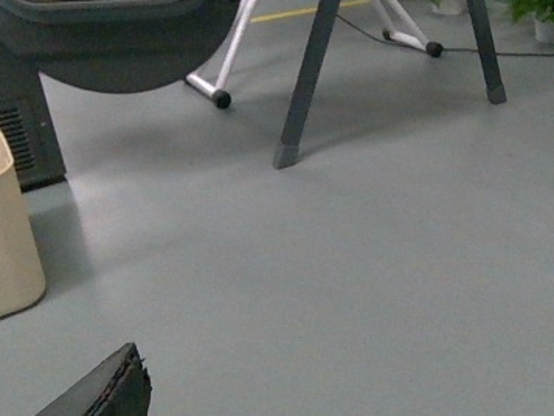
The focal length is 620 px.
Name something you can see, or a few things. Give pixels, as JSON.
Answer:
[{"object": "clothes hanger", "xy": [312, 69]}]

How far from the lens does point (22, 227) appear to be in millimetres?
963

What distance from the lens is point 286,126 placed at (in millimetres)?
1361

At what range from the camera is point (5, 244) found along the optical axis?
94.7 cm

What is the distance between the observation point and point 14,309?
3.224 feet

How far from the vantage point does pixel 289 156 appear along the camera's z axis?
135.5 centimetres
